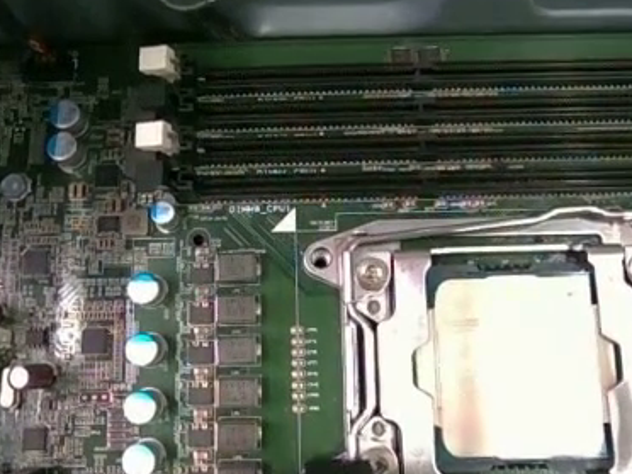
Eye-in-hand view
[request] Please tell me the depth of the green motherboard @ column 65, row 304 as seen from the camera.
1: 173 mm
2: 92 mm
[reply] 1
[request] how far is it the point at column 556, row 123 to the metal-framed socket @ column 374, row 374
1: 83 mm
2: 291 mm
3: 156 mm
[reply] 1
[request] Camera distance of the cpu @ column 520, row 369?
1: 164 mm
2: 584 mm
3: 87 mm
4: 309 mm
[reply] 1
[request] distance camera the point at column 556, row 123
1: 183 mm
2: 317 mm
3: 552 mm
[reply] 1
[request] What depth would a depth sensor at the camera report for the metal-framed socket @ column 374, row 374?
1: 373 mm
2: 249 mm
3: 166 mm
4: 558 mm
[reply] 3
[request] Given the point at column 457, row 437 and the point at column 282, row 45, return the one farther from the camera.
1: the point at column 457, row 437
2: the point at column 282, row 45
[reply] 2
[request] Tell me the distance between the green motherboard @ column 65, row 304 and the cpu @ column 520, row 369.
1: 205 mm
2: 116 mm
[reply] 2
